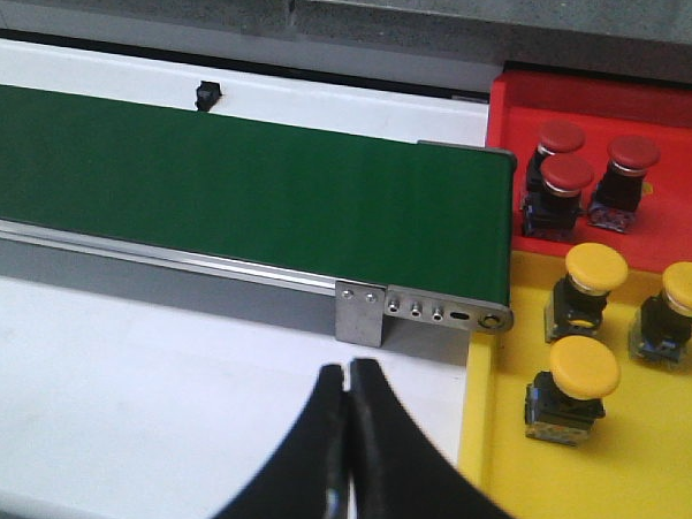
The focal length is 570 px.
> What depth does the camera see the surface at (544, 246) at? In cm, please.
43.4 cm
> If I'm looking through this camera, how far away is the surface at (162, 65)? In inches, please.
25.9 in
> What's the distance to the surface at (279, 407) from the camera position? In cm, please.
38.3 cm
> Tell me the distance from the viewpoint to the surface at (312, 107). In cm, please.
60.8 cm
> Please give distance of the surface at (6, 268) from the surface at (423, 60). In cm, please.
43.9 cm
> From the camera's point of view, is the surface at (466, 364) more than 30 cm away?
yes
